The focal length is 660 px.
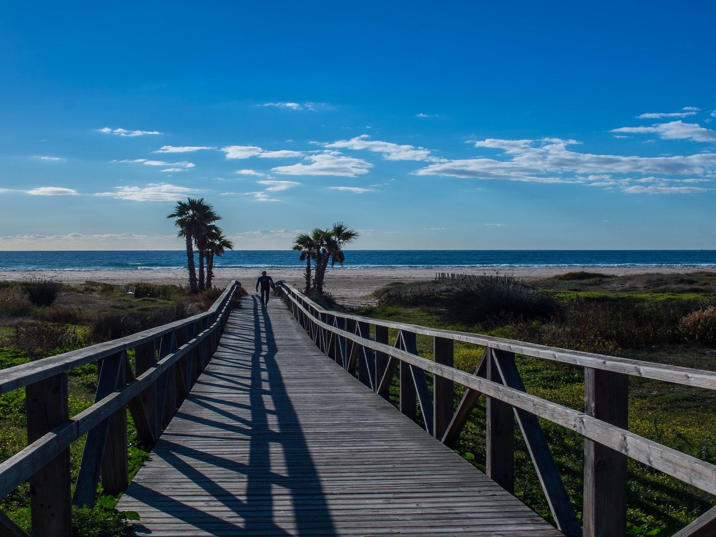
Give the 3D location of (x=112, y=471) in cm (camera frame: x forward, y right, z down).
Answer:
(447, -168, 139)

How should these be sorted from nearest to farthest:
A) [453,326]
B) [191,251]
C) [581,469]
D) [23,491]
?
[23,491] → [581,469] → [453,326] → [191,251]

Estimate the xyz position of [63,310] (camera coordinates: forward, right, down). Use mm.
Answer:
(22070, -9994, 1436)

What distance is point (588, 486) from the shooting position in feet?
11.3

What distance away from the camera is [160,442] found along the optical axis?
5.86 meters

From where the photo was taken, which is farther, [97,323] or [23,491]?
[97,323]

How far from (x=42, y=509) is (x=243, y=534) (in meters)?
1.12

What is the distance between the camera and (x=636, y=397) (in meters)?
10.1

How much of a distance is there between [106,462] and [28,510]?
1.90ft

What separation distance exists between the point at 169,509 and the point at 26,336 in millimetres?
12045

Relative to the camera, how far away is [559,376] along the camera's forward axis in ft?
38.1

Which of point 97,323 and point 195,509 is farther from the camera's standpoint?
point 97,323

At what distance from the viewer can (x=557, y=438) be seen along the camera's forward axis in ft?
25.0

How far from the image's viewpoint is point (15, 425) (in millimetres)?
7795

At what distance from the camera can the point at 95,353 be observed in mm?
3926

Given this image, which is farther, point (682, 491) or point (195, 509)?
point (682, 491)

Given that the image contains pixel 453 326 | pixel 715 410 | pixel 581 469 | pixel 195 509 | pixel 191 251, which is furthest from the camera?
pixel 191 251

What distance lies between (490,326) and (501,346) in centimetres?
1492

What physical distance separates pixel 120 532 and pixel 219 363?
27.6 feet

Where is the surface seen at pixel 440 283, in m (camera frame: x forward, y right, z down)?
(39.88, 4.91, 0.90)

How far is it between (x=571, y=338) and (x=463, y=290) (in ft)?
26.2

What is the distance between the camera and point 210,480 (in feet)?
15.6

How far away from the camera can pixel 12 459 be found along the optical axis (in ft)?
8.71
